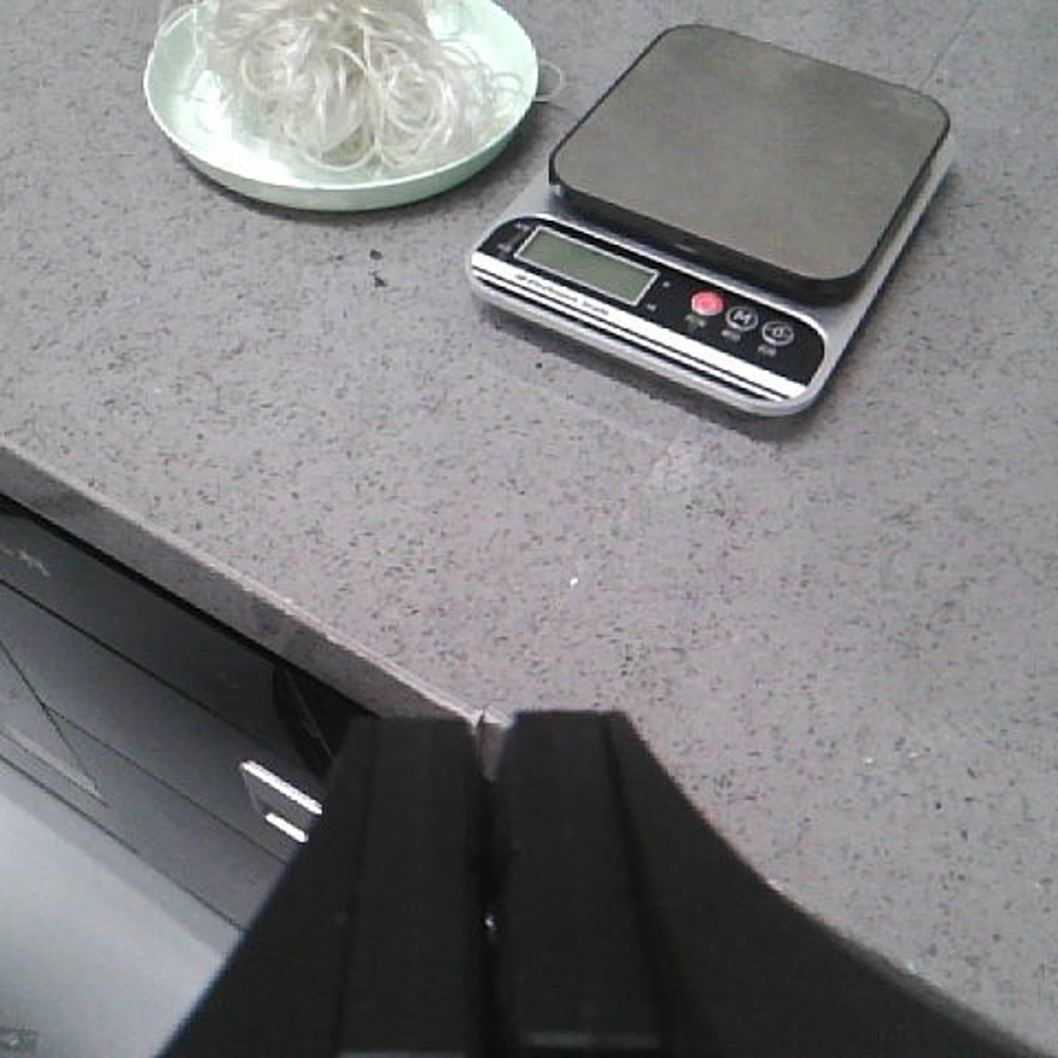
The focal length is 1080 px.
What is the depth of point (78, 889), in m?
1.146
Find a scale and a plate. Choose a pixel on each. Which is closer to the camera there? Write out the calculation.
Scale: pixel (715, 230), depth ≈ 42.3 cm
Plate: pixel (263, 170), depth ≈ 48.1 cm
Depths: 42.3 < 48.1
Closer to the camera: scale
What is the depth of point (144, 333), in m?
0.434
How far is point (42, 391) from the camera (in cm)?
41.5
